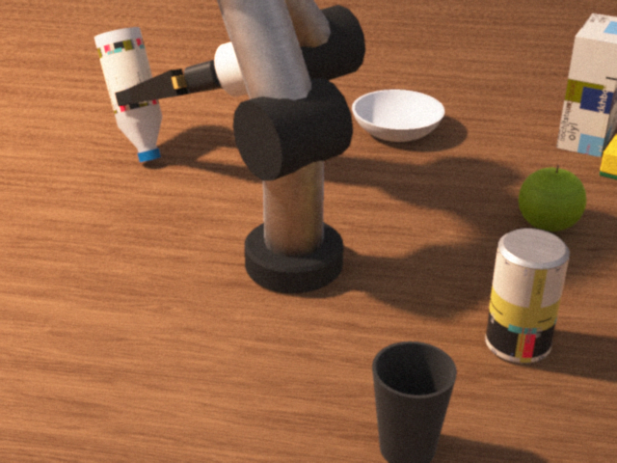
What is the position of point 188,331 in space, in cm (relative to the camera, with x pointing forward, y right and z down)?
(92.7, -12.5, 10.4)

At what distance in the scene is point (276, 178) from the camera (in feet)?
2.98

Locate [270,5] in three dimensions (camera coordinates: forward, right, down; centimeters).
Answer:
(88.5, -3.8, -22.4)

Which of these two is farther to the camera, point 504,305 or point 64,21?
point 64,21

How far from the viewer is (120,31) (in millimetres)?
1170

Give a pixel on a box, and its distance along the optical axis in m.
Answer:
[591,89], 1.206 m

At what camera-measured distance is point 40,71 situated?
1500 millimetres

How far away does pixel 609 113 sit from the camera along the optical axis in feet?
3.98

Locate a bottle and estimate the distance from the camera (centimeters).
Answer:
(124, 75), 117.6 centimeters

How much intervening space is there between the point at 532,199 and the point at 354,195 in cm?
23.1

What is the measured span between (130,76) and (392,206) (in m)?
0.39

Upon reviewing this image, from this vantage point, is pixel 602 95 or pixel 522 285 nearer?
pixel 522 285

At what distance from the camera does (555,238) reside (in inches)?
33.58

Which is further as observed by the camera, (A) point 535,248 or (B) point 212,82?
(B) point 212,82

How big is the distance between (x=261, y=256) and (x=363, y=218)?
184 millimetres

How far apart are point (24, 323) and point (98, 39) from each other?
1.399 ft

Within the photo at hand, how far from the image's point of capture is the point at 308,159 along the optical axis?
0.91 meters

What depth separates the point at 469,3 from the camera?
1797 millimetres

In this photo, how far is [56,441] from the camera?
0.80 m
